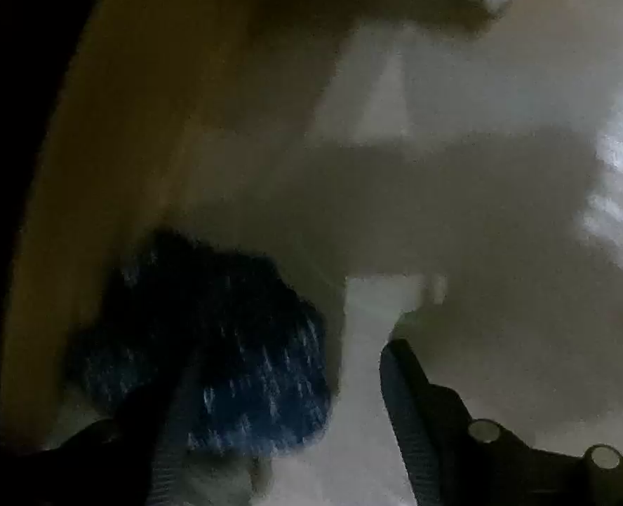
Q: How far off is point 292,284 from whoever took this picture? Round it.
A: approximately 14 cm
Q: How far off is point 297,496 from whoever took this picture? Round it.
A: approximately 14 cm
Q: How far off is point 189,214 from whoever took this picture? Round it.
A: approximately 16 cm
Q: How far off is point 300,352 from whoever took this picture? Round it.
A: approximately 12 cm
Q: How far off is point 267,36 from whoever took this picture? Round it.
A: approximately 14 cm
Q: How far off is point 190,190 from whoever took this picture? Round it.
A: approximately 16 cm
